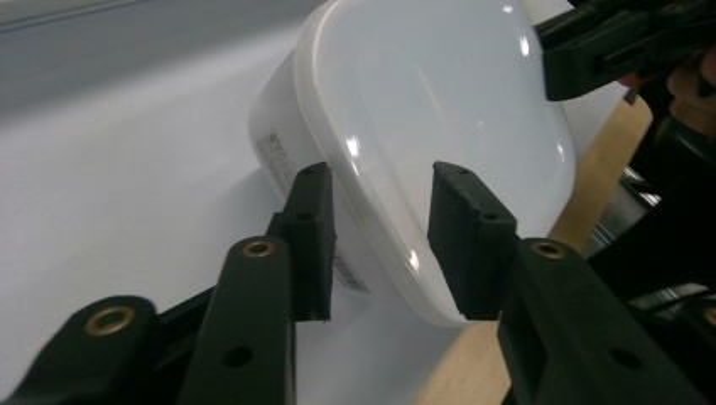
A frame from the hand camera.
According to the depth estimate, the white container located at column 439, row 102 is 14.4 centimeters from the camera.
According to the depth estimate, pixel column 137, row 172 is 15.7 centimeters from the camera.
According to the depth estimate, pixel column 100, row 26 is 18.1 centimeters from the camera.
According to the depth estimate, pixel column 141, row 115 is 16.9 centimeters from the camera.
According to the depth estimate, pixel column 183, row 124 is 17.5 centimeters from the camera.
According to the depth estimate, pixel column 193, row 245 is 15.3 centimeters from the camera.
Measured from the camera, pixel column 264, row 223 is 16.8 centimeters away.
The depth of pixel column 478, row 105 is 15.7 centimeters.
